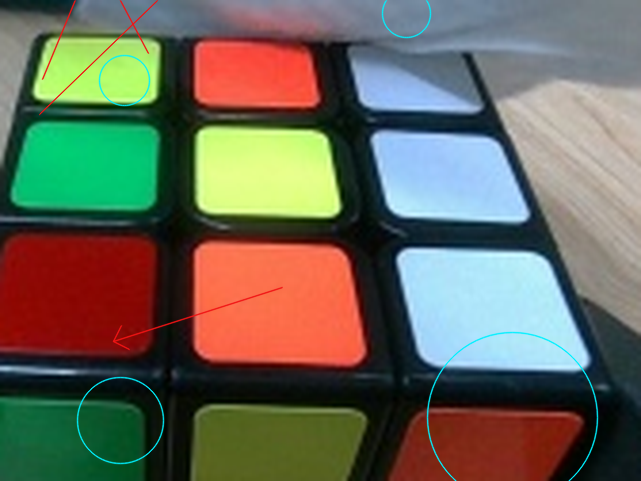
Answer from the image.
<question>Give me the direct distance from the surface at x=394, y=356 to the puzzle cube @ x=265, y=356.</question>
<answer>1.1 centimeters</answer>
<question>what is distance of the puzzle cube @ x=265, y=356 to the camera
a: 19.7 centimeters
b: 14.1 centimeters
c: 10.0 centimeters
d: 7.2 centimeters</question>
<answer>d</answer>
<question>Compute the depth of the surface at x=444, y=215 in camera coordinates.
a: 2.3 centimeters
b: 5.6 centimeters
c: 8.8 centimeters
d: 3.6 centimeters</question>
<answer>c</answer>
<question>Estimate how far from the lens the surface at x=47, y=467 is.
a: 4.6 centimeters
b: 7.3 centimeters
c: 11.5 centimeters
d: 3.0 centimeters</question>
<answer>b</answer>
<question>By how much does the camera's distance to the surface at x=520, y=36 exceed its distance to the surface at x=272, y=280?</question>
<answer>2.1 centimeters</answer>
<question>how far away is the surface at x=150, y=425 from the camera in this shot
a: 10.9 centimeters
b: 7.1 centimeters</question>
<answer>b</answer>
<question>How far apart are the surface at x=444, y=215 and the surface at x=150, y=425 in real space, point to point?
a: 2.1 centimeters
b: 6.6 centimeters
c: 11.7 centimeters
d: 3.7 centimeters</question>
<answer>d</answer>
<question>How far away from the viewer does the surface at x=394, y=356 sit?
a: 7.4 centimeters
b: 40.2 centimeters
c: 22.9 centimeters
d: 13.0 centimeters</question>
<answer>a</answer>
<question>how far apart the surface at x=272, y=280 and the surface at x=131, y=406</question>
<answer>1.8 centimeters</answer>
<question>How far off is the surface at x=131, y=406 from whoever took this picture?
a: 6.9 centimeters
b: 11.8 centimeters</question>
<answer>a</answer>
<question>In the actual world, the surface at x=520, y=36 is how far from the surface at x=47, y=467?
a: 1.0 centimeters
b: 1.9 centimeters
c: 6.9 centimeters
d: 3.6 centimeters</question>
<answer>c</answer>
